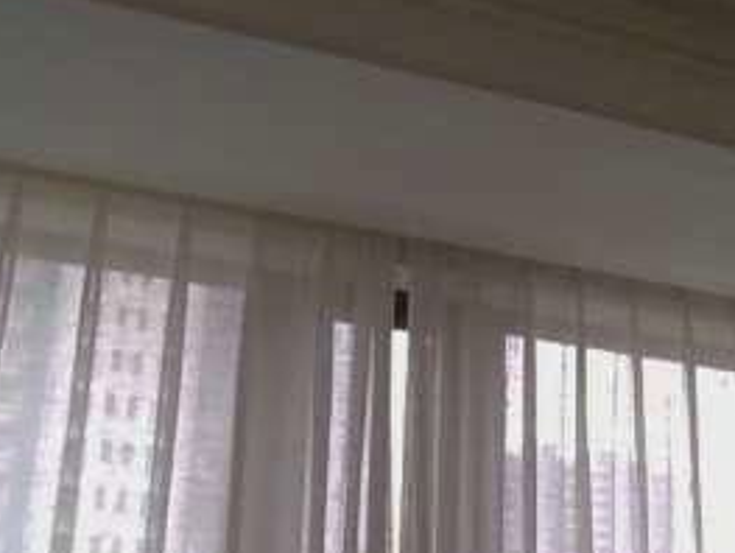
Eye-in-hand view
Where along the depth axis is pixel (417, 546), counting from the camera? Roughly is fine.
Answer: 9 ft
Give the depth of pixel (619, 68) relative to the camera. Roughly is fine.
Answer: 7 ft
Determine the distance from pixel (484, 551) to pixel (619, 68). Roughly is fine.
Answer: 4 ft
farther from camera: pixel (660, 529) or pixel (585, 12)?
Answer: Pixel (660, 529)
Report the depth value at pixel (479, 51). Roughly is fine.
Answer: 7 ft
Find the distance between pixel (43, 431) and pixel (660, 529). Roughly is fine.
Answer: 5 ft
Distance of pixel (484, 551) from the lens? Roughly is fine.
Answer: 9 ft
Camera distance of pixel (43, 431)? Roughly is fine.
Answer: 8 ft
